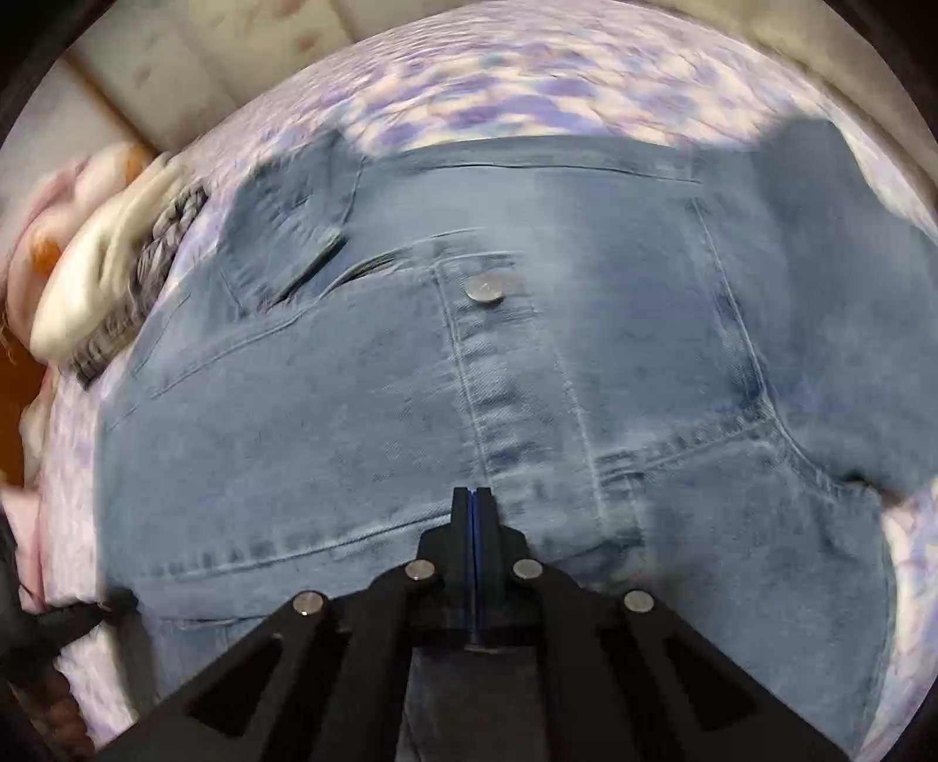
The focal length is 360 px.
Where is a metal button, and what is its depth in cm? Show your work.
Pixel: (486, 289)
Edges: (467, 295), (503, 284)
Size in pixels = sqrt((503 - 467)^2 + (295 - 284)^2) = 38 px
Actual size ≈ 1.5 cm
Distance from the camera = focal length * actual size / size in pixels = 360 * 1.5 / 38 = 14.2 cm
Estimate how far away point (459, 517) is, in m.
0.099
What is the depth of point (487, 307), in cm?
13.4
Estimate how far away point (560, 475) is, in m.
0.108
